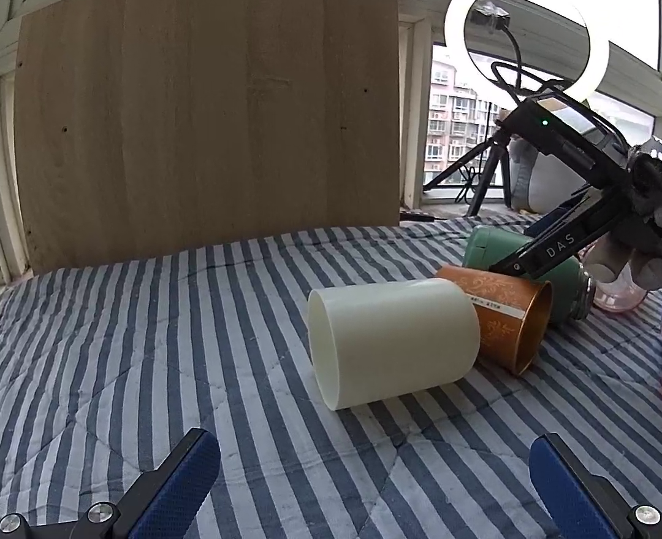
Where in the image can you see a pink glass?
(619, 295)

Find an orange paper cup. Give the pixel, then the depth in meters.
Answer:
(506, 323), 0.228 meters

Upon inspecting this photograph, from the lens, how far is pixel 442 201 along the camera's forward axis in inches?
27.00

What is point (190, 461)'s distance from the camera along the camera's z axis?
0.086 metres

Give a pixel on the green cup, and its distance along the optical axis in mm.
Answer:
(487, 249), 310 mm

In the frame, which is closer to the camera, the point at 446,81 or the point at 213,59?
the point at 213,59

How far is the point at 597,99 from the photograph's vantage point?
716 millimetres

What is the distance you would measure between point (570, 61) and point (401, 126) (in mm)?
423

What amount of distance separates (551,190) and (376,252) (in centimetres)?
42.9

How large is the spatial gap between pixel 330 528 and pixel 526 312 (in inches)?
6.94

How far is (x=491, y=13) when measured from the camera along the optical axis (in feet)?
1.568

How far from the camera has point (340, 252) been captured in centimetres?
44.3

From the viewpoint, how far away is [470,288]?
261 millimetres

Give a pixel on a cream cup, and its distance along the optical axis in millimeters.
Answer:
[392,341], 201 millimeters

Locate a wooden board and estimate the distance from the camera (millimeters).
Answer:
(208,117), 446 millimeters

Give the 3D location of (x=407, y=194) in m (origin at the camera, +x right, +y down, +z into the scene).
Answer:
(0.132, -0.134, 0.653)

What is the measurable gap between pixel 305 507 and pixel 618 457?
0.647 ft

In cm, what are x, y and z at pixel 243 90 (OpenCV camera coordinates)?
(-11.8, -23.5, 44.7)

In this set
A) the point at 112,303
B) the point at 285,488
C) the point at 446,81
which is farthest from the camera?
the point at 446,81

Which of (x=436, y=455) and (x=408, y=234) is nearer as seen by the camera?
(x=436, y=455)

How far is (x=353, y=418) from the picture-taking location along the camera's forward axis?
222 mm

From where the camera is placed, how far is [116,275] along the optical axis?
39.5cm
